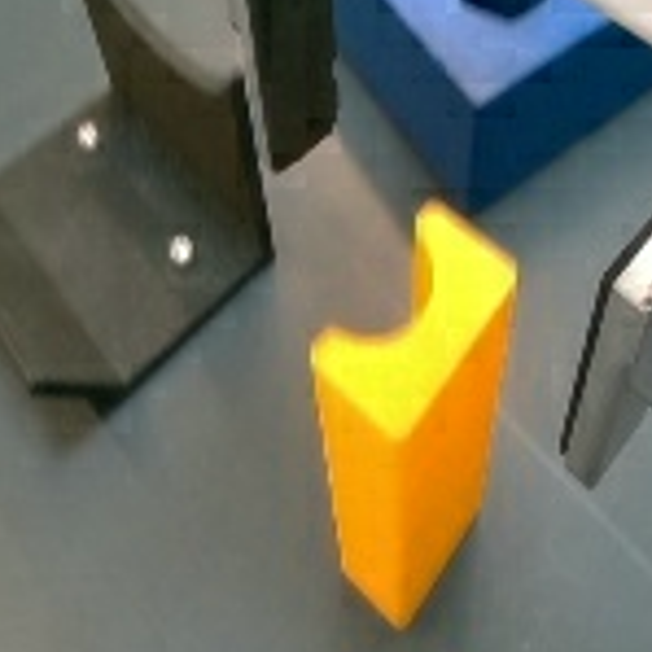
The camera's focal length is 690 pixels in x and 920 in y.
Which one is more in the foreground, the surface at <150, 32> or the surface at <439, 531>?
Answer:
The surface at <439, 531>
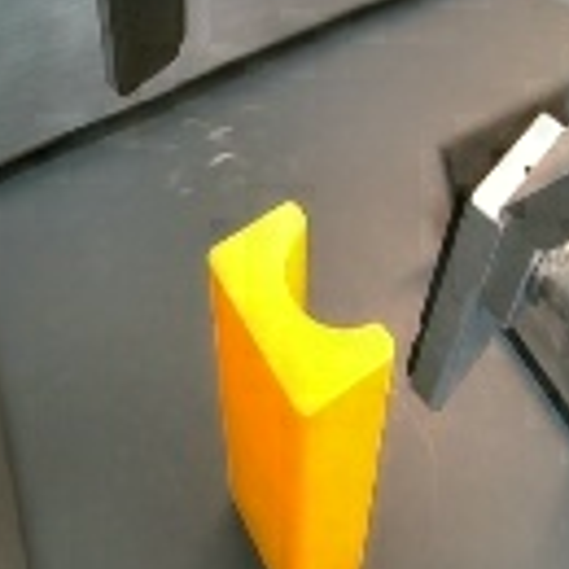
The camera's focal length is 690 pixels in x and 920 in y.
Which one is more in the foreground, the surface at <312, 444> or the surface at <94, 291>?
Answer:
The surface at <312, 444>
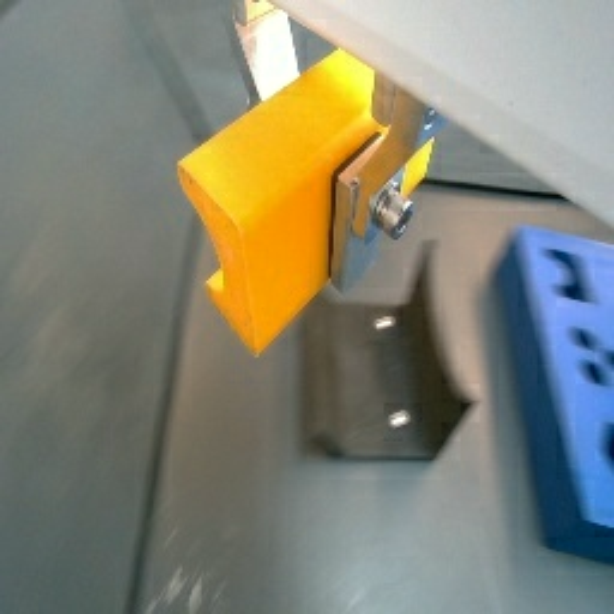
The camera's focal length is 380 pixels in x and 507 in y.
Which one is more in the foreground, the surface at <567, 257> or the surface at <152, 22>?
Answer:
The surface at <567, 257>
